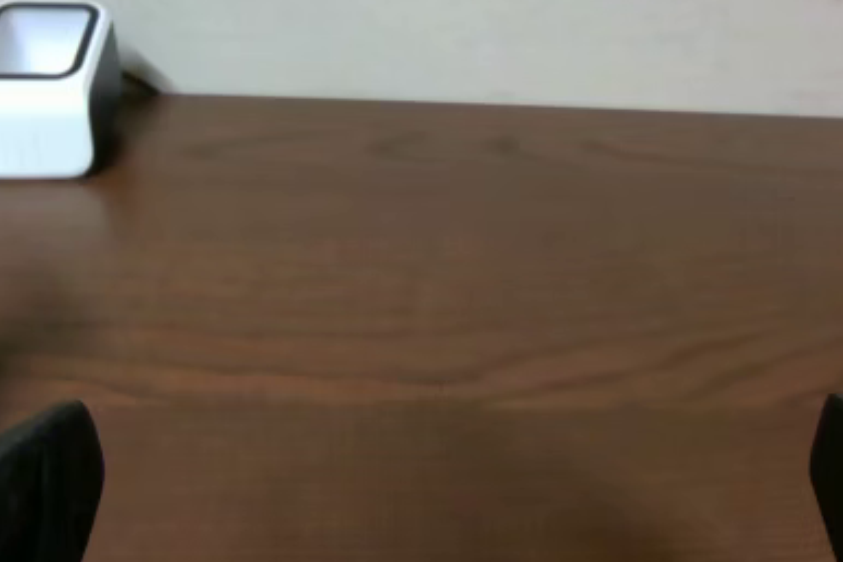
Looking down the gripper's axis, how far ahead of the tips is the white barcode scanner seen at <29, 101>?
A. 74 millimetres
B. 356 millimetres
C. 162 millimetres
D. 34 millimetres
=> B
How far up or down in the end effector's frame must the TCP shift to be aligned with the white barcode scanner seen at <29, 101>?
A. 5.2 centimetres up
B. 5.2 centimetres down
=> B
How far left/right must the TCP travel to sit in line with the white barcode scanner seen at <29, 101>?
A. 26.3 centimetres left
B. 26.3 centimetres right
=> A
